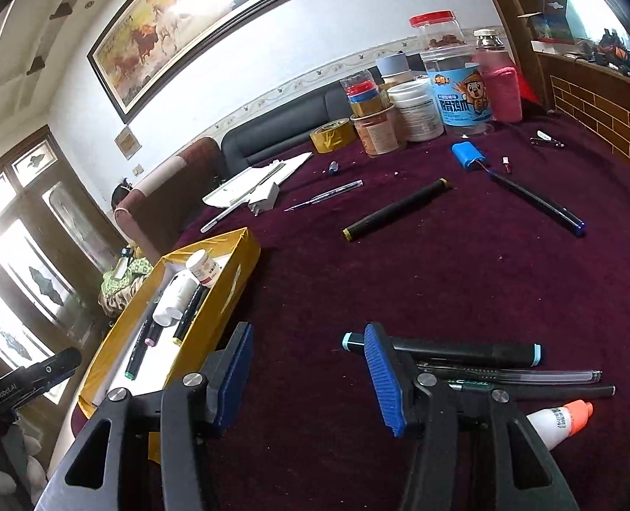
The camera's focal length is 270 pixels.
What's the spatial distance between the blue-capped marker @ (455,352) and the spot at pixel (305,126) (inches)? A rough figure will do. 60 inches.
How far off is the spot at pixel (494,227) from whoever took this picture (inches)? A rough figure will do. 9 inches.
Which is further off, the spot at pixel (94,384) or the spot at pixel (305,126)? The spot at pixel (305,126).
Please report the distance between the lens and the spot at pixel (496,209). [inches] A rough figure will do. 9 inches.
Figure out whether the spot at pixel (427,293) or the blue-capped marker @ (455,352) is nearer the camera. The blue-capped marker @ (455,352).
